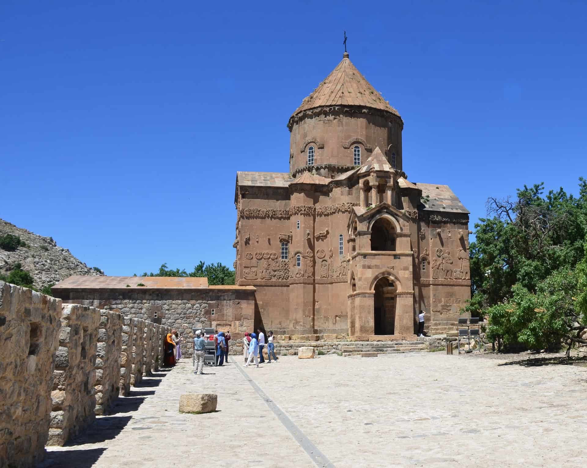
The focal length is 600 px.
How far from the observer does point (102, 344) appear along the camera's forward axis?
396 inches

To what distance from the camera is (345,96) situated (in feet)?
123

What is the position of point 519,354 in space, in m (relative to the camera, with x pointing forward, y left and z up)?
(21.31, -8.01, -4.27)

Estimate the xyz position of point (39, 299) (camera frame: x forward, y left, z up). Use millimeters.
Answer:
(6484, 2737, -709)

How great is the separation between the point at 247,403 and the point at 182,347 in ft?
56.3

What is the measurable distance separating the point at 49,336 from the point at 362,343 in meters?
22.8

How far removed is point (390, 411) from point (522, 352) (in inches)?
510

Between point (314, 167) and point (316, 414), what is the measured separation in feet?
89.5

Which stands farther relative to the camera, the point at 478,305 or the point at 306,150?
the point at 306,150

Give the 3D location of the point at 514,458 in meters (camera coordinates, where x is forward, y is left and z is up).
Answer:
(6.95, -2.55, -2.59)

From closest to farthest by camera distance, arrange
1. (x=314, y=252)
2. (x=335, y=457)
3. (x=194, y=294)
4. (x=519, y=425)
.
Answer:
(x=335, y=457)
(x=519, y=425)
(x=194, y=294)
(x=314, y=252)

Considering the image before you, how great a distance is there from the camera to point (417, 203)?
122ft

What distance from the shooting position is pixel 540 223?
1077 inches

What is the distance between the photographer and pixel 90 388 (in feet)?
30.9

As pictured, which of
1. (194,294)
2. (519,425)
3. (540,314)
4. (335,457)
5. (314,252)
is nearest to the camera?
(335,457)

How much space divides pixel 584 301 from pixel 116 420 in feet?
33.9

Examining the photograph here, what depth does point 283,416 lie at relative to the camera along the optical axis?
34.0ft

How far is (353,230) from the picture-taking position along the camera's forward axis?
33.6m

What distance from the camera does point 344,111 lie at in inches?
1447

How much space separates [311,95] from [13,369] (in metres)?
35.0

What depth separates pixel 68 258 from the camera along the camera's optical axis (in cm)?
7856

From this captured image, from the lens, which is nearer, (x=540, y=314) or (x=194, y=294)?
(x=540, y=314)

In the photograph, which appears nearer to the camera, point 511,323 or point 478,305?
point 511,323
